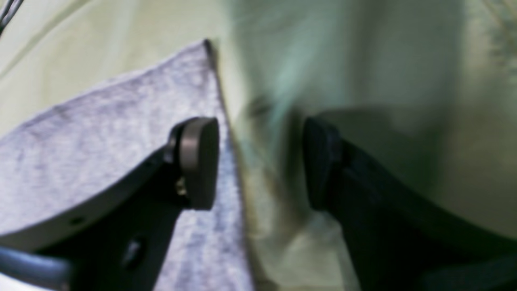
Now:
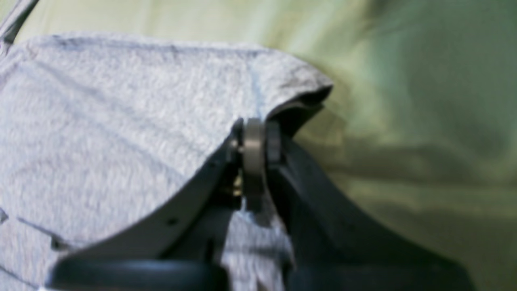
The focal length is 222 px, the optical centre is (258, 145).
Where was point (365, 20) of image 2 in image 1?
[250, 85]
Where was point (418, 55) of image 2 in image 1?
[311, 114]
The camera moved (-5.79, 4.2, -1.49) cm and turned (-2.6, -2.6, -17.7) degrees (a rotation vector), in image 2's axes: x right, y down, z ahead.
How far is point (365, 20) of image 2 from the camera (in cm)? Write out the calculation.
Same point in image 1: (250, 85)
Lens distortion: small
Corrected for the turn = (250, 85) rotated by (2.6, 2.6, 17.7) degrees = (280, 76)
Disparity in x = 280 − 365 = -85 px
Pixels from centre = 280 − 258 = 22 px
Depth = (focal length × move right − pixels from centre × move ahead) ÷ disparity = (222 × (-5.79) − 22 × (-1.49)) ÷ (-85) = (-1285.38 − (-32.78)) ÷ (-85) = -1252.6 ÷ (-85) = 14.7 cm
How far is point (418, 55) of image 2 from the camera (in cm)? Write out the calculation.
Same point in image 1: (311, 114)
Lens distortion: small
Corrected for the turn = (311, 114) rotated by (2.6, 2.6, 17.7) degrees = (331, 123)
Disparity in x = 331 − 418 = -87 px
Pixels from centre = 331 − 258 = 73 px
Depth = (focal length × move right − pixels from centre × move ahead) ÷ disparity = (222 × (-5.79) − 73 × (-1.49)) ÷ (-87) = (-1285.38 − (-108.77)) ÷ (-87) = -1176.61 ÷ (-87) = 13.5 cm
